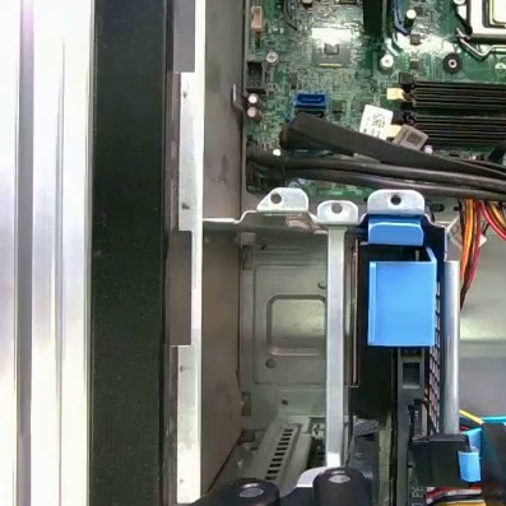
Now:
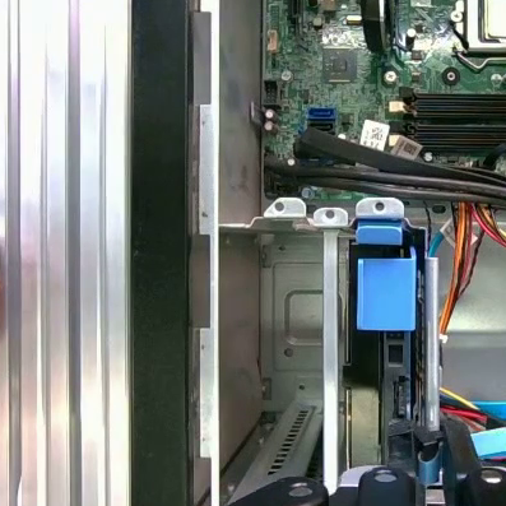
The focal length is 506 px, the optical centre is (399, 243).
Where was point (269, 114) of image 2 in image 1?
[253, 98]
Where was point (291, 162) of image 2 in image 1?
[277, 153]
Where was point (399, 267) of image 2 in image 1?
[417, 270]
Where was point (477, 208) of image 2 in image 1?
[487, 206]
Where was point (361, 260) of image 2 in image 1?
[372, 262]
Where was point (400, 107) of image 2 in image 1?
[399, 95]
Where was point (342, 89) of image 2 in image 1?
[333, 74]
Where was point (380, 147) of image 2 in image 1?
[382, 135]
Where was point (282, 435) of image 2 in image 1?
[267, 456]
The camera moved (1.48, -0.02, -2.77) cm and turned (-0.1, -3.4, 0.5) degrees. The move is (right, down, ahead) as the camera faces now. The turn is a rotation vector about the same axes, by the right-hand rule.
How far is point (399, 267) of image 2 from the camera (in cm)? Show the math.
Match in image 1: (417, 270)
Lens distortion: small
Corrected for the turn = (417, 270) rotated by (0.1, 3.4, -0.5) degrees = (447, 269)
Parallax in x = 447 - 399 = 48 px
Pixels from centre = 447 - 399 = 48 px
Depth = (focal length · move right - pixels from centre · move ahead) / parallax = (506 · 1.48 - 48 · (-2.77)) / 48 = (748.88 - (-132.96)) / 48 = 881.84 / 48 = 18.4 cm
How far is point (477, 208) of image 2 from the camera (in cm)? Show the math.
Match in image 1: (487, 206)
Lens distortion: small
Corrected for the turn = (487, 206) rotated by (0.1, 3.4, -0.5) degrees = (518, 204)
Parallax in x = 518 - 477 = 41 px
Pixels from centre = 518 - 399 = 119 px
Depth = (focal length · move right - pixels from centre · move ahead) / parallax = (506 · 1.48 - 119 · (-2.77)) / 41 = (748.88 - (-329.63)) / 41 = 1078.51 / 41 = 26.3 cm
